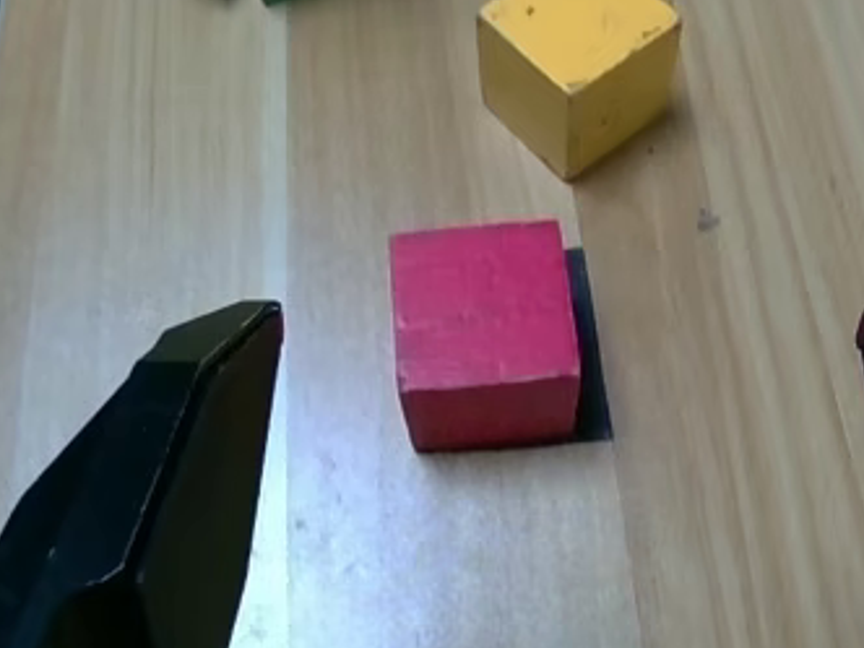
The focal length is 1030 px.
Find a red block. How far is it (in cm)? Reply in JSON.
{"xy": [487, 331], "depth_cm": 22.7}
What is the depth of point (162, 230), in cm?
28.6
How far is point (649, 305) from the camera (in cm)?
26.9
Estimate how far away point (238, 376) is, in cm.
10.9
